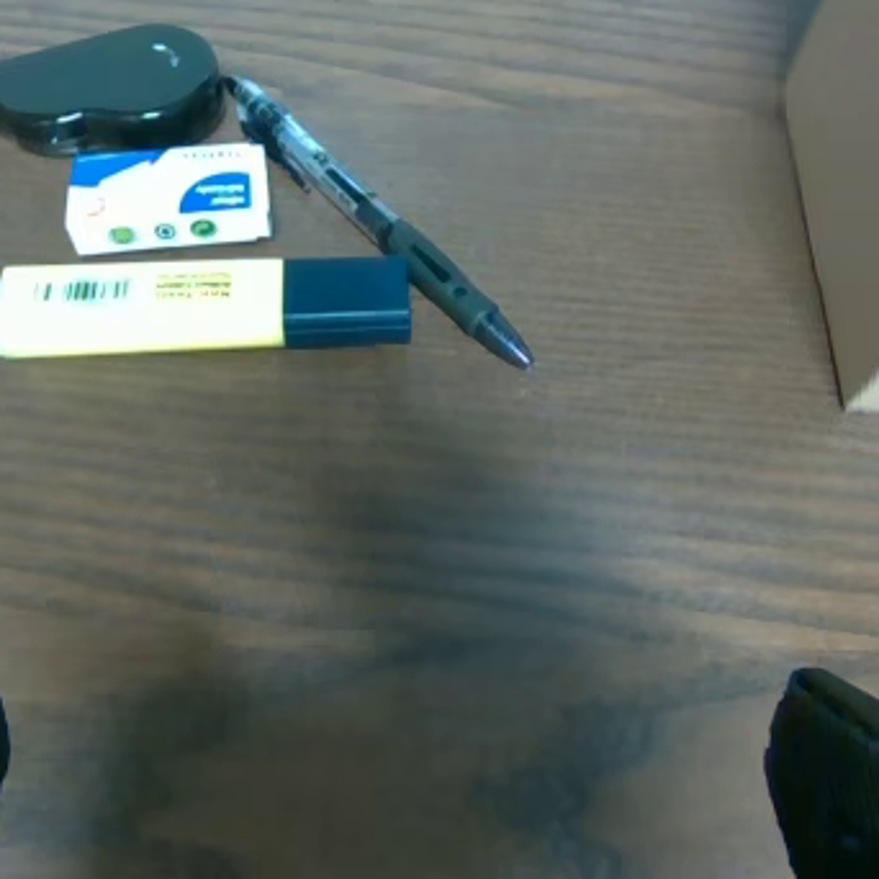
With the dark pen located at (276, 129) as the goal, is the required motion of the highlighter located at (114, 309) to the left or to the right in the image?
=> right
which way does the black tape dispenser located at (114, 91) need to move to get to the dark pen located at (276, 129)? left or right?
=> right
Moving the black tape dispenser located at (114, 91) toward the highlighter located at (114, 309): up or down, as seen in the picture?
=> down
